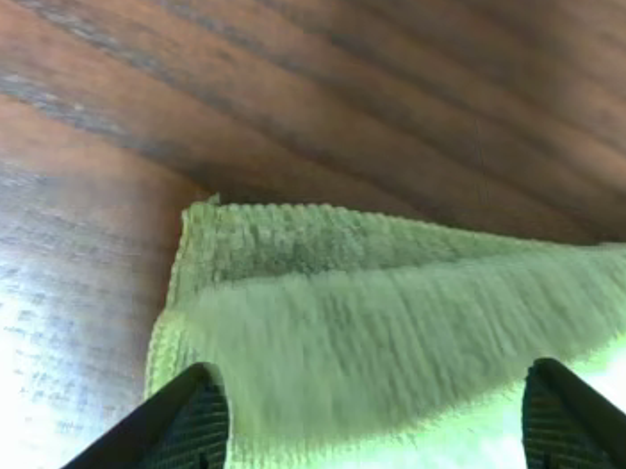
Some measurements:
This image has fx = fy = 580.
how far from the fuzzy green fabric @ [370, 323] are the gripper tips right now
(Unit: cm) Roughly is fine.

about 3 centimetres

